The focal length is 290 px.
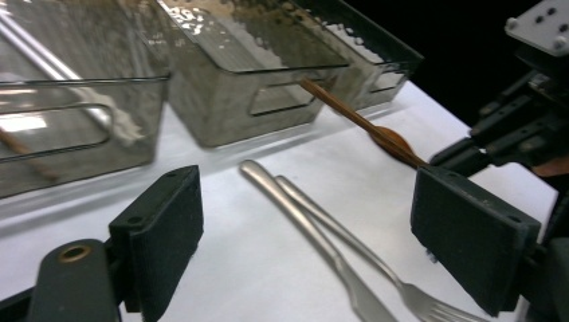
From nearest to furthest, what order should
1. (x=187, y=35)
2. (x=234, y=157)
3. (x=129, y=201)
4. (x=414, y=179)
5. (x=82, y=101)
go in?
(x=82, y=101) < (x=129, y=201) < (x=187, y=35) < (x=234, y=157) < (x=414, y=179)

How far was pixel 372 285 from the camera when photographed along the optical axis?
215mm

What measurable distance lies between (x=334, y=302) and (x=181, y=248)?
5.81 inches

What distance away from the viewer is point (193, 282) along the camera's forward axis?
0.561 feet

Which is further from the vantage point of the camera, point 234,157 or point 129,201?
point 234,157

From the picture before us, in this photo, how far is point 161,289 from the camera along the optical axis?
71 millimetres

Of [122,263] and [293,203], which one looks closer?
[122,263]

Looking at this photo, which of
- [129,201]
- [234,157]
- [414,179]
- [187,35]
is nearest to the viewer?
[129,201]

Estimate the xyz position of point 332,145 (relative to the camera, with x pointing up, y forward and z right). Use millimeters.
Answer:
(17, 320, 53)

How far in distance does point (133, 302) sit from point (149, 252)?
1.4 centimetres

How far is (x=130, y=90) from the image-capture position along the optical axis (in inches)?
6.23

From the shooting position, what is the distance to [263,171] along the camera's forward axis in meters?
0.248

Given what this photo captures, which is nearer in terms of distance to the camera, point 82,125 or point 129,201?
point 129,201

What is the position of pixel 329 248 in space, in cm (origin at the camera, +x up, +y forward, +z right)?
(-6.6, 21.9, 3.4)

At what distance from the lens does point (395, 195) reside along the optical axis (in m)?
0.302

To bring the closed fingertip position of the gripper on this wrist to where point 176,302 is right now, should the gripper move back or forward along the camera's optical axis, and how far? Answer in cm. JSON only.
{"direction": "forward", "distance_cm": 4.7}

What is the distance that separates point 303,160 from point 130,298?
22.7cm

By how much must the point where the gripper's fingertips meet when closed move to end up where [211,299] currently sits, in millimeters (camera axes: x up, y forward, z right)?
(-73, 55, -52)

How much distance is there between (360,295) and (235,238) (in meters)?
0.096

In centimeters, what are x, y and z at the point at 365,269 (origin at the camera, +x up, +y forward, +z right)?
(-8.3, 22.3, 6.3)

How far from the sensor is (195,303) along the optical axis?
164 millimetres

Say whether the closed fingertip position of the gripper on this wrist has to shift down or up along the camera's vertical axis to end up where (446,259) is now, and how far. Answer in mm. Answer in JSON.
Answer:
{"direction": "down", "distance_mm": 21}

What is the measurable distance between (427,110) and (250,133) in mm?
359

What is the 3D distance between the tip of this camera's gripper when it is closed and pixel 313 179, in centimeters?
15.9

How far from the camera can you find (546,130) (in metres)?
0.202

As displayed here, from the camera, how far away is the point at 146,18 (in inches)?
9.90

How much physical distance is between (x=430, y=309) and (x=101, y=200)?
244 mm
